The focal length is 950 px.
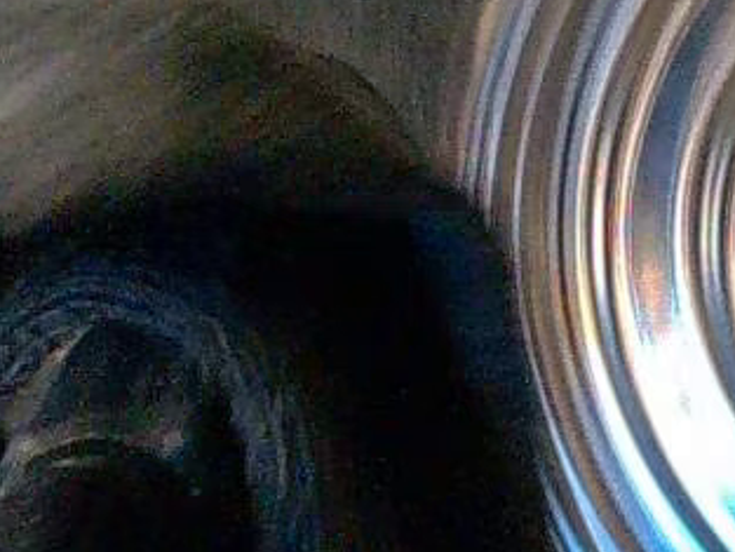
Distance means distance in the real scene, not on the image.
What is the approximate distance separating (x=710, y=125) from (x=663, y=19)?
0.06 metres

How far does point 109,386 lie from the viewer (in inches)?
2.60

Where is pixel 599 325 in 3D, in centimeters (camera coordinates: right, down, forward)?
(11.9, 2.6, 47.9)

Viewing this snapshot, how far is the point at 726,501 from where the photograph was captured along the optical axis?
46.9cm

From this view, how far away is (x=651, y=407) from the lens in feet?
1.56

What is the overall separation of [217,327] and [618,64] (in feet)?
1.36

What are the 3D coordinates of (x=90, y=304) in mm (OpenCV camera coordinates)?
(-19, 2, 71)

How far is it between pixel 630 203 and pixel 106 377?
0.43 metres

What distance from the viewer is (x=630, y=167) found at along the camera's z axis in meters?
0.46

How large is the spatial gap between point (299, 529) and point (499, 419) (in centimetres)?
2.4

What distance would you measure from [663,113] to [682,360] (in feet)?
0.41

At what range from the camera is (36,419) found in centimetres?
6.7

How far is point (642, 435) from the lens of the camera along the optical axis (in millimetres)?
479

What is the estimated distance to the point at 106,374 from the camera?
67mm

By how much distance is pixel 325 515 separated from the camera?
6.6 centimetres

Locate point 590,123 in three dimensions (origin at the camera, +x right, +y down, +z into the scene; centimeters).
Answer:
(11.1, -7.6, 45.9)

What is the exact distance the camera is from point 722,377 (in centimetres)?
46.7

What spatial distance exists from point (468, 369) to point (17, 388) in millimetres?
35
